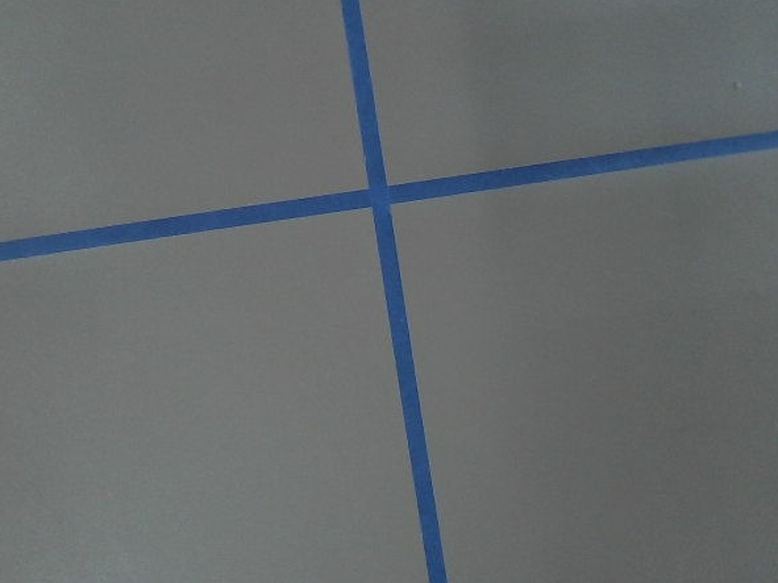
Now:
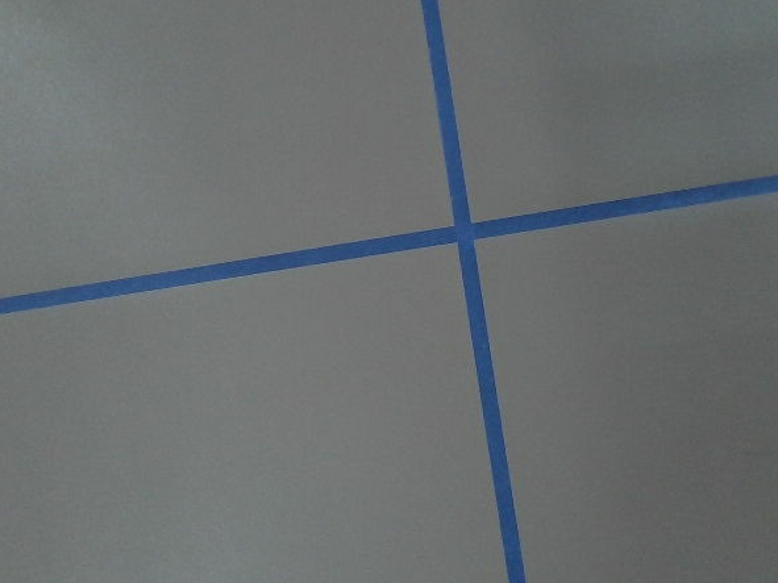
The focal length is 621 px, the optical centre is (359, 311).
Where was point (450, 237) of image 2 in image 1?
[364, 201]
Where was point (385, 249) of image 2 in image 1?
[292, 214]
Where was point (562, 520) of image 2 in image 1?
[482, 504]
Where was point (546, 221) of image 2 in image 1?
[467, 185]
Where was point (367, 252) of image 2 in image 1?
[273, 216]
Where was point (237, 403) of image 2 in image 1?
[126, 386]
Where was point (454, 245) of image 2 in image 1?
[369, 210]
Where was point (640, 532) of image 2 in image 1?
[561, 513]
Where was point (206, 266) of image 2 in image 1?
[87, 231]
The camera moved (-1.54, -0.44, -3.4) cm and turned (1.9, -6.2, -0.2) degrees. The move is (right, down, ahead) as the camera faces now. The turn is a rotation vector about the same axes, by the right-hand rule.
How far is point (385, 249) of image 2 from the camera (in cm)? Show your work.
Match in image 1: (292, 214)
Lens distortion: small
Without the rotation = (292, 214) rotated by (-1.9, 6.2, 0.2) degrees = (360, 235)
Disparity in x = 360 - 385 = -25 px
Pixels from centre = 360 - 359 = 1 px
Depth = (focal length * move right - pixels from centre * move ahead) / disparity = (621 * (-1.54) - 1 * (-3.4)) / (-25) = (-956.34 - (-3.4)) / (-25) = -952.94 / (-25) = 38.1 cm
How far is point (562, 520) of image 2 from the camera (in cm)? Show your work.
Match in image 1: (482, 504)
Lens distortion: small
Without the rotation = (482, 504) rotated by (-1.9, 6.2, 0.2) degrees = (555, 533)
Disparity in y = 533 - 520 = 13 px
Pixels from centre = 533 - 311 = 222 px
Depth = (focal length * move down - pixels from centre * move ahead) / disparity = (621 * (-0.44) - 222 * (-3.4)) / 13 = (-273.24 - (-754.8)) / 13 = 481.56 / 13 = 37.0 cm
